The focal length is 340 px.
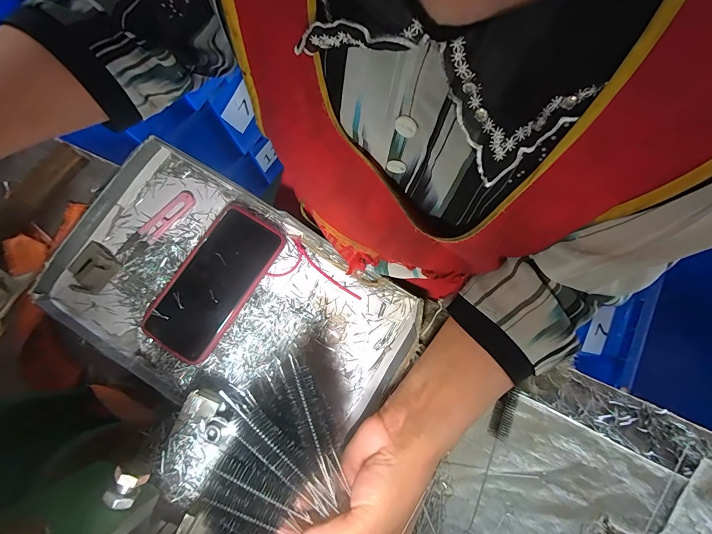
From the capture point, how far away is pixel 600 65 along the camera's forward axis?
13.3 cm

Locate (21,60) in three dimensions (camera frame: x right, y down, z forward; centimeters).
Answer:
(-21.1, -13.0, 21.4)

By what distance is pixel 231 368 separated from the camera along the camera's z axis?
1.133 ft

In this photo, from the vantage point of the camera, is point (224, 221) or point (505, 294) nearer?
point (505, 294)

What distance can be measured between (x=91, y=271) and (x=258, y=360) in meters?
0.193

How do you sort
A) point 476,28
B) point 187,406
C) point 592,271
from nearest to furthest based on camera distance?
point 476,28
point 592,271
point 187,406

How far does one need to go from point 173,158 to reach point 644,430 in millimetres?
590

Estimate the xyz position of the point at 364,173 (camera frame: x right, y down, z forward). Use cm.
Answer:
(0.6, -6.5, 23.4)

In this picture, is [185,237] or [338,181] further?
[185,237]

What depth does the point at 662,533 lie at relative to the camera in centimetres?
32.2

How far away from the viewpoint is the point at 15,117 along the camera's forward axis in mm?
213

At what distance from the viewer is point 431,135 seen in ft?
0.600

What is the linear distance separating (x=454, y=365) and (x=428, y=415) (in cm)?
4.3

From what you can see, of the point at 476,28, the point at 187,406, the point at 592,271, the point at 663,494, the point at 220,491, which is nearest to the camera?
the point at 476,28

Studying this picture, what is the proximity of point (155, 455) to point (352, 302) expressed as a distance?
0.711 ft

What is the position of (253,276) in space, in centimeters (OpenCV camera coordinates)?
(-10.7, 1.0, 35.7)

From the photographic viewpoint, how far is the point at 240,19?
0.641 ft

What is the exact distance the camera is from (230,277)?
35.5cm

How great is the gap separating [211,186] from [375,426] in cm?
31.4

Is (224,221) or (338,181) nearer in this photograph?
(338,181)

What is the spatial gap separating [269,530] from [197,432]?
0.094m

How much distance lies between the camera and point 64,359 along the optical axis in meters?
0.358

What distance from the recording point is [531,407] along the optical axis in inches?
13.68
